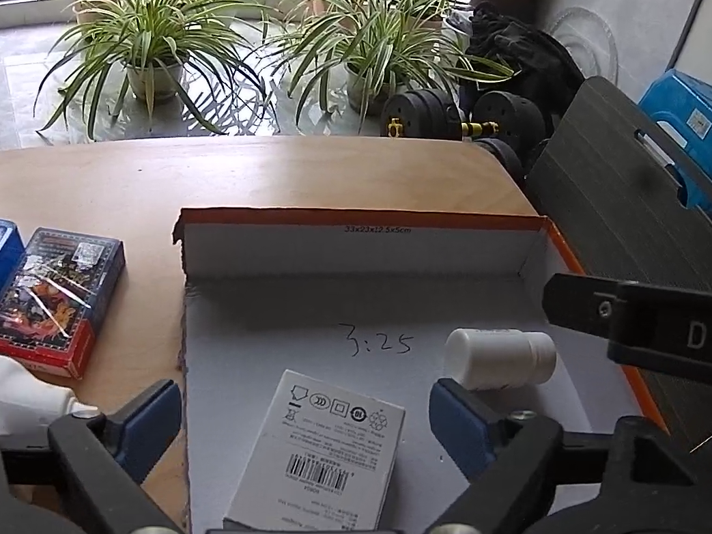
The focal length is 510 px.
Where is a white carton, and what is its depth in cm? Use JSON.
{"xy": [320, 458], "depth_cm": 19.7}
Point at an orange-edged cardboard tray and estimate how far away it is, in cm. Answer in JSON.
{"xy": [358, 216], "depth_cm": 27.6}
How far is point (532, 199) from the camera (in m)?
0.88
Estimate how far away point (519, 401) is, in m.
0.26
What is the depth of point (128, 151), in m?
0.37
